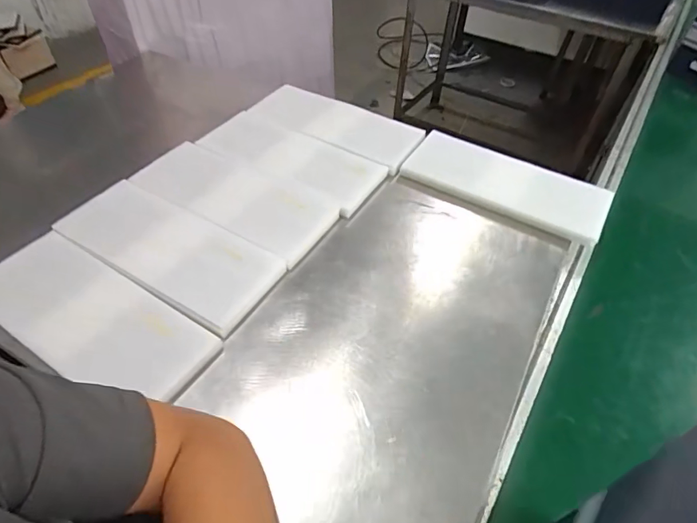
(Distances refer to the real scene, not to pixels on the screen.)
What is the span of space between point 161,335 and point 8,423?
404 mm

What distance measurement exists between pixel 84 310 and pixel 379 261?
18.03 inches

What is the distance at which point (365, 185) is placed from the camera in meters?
0.885

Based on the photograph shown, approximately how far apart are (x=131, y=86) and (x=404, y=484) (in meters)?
1.203

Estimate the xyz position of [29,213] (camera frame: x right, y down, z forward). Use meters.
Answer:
(-0.730, -0.109, 1.016)

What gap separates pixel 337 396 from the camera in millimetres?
610

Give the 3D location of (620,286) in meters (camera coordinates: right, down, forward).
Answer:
(0.473, 0.044, 0.777)

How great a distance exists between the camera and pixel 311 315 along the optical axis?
69.1 centimetres

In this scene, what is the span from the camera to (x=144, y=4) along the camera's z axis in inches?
47.94

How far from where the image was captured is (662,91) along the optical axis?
1.320 metres

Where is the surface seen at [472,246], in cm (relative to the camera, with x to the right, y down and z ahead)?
(21.9, -2.6, 79.0)

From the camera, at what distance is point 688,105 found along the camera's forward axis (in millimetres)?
1286

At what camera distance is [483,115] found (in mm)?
2739

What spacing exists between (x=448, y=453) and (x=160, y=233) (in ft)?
1.890

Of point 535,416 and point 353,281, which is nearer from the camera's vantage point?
point 535,416

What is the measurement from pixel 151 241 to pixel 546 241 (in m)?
0.702

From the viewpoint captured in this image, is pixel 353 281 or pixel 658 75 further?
pixel 658 75

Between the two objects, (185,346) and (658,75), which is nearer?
(185,346)

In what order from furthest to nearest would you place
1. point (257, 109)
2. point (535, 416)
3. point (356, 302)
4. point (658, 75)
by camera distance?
point (658, 75) > point (257, 109) > point (356, 302) > point (535, 416)

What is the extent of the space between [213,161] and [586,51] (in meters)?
2.362

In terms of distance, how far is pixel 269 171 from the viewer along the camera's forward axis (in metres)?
0.887

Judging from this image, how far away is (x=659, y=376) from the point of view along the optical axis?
2.172 feet

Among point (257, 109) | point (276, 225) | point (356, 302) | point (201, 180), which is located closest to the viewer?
point (356, 302)
